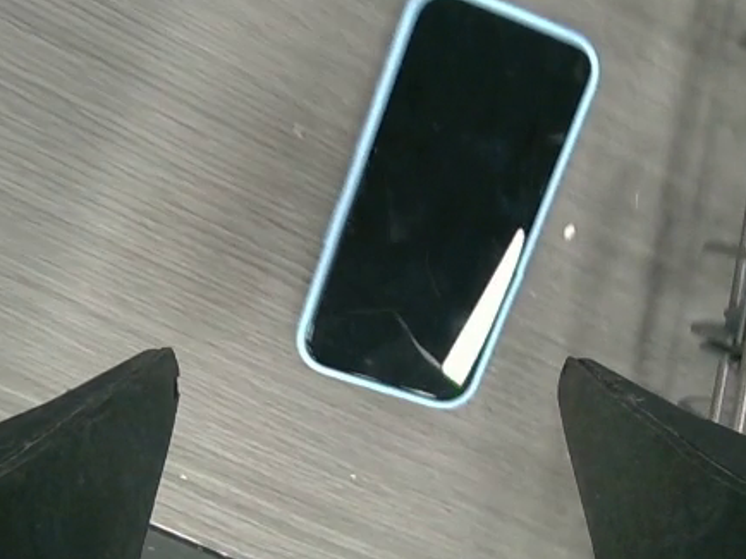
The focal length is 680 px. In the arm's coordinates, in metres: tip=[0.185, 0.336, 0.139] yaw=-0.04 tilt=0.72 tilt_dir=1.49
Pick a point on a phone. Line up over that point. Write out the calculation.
Phone: pixel (447, 195)
Going straight down, the gripper lands at: (359, 297)
Gap right in the picture ~ 0.032 m
Gap up in the picture ~ 0.040 m
Picture right, in the arm's axes = (cos(yaw), sin(yaw)) = (cos(-0.04), sin(-0.04)) = (0.999, -0.040)
Picture up, in the arm's axes = (-sin(yaw), cos(yaw)) = (0.040, 0.999)
Move = gap right * picture right + gap up * picture up = 0.032 * (0.999, -0.040) + 0.040 * (0.040, 0.999) = (0.034, 0.039) m
Goal = tip + move = (0.185, 0.336) + (0.034, 0.039) = (0.219, 0.375) m
Distance to move = sqrt(0.034**2 + 0.039**2) = 0.052 m
Lined up before moving (within 0.02 m)? 0.052 >= 0.02, so no
